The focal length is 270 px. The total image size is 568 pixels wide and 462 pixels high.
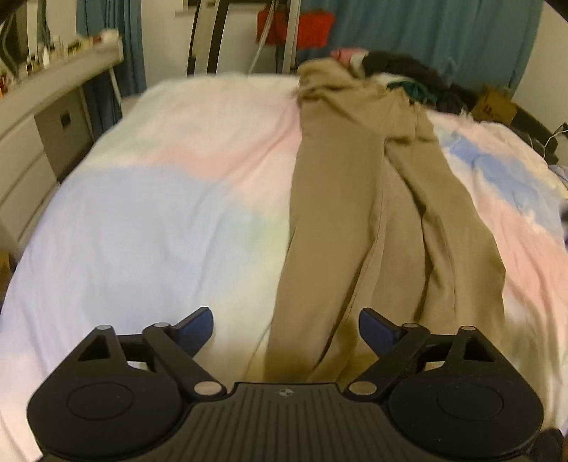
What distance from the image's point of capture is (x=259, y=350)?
0.18 meters

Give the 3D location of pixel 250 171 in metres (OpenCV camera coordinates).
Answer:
(-0.045, -0.090, 0.310)

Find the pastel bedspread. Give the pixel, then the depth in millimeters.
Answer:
[160,206], 256 millimeters

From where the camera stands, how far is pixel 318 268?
0.23m

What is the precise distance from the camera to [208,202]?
0.877 feet

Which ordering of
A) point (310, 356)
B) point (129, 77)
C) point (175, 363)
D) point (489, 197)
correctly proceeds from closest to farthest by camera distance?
point (175, 363) → point (310, 356) → point (489, 197) → point (129, 77)

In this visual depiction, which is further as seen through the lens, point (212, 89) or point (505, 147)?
point (505, 147)

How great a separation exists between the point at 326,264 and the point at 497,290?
0.19 meters

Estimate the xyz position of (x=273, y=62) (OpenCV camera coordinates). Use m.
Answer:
(-0.078, -0.935, 1.123)

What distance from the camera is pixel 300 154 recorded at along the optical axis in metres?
0.33

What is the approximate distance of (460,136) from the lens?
535 millimetres

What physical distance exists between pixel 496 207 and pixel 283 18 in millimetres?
1162

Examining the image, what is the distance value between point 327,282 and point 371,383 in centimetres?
15.8

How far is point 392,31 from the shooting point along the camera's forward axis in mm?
1195

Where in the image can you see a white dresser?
(43, 117)

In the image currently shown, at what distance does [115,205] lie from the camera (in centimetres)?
24.7

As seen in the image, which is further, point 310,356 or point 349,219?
point 349,219

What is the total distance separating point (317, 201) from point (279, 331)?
0.476 ft

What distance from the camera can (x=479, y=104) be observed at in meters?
1.30
